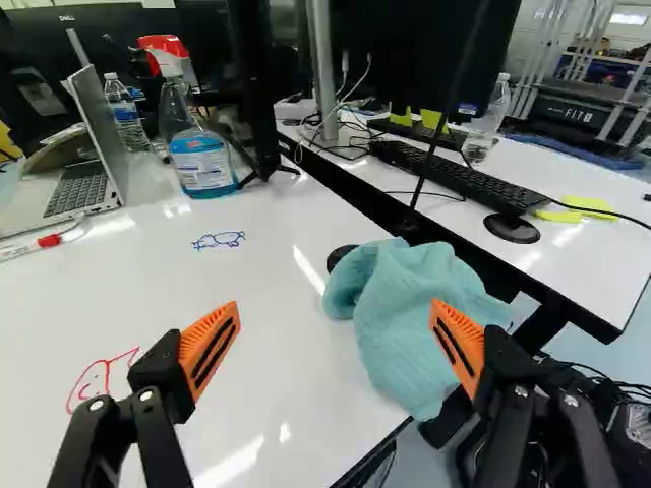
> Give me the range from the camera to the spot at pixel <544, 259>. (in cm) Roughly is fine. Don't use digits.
thirty-seven centimetres
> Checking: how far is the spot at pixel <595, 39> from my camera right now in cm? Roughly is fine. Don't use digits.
two hundred eighty centimetres
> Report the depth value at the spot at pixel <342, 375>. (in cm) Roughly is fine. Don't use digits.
twenty-four centimetres
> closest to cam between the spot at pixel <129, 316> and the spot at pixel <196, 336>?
the spot at pixel <196, 336>
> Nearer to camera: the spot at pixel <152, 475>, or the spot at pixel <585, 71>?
the spot at pixel <152, 475>
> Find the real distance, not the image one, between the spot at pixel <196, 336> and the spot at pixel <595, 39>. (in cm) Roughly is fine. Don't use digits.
five hundred four centimetres
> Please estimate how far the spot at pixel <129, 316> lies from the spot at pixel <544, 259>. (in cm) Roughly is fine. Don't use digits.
fifty-eight centimetres
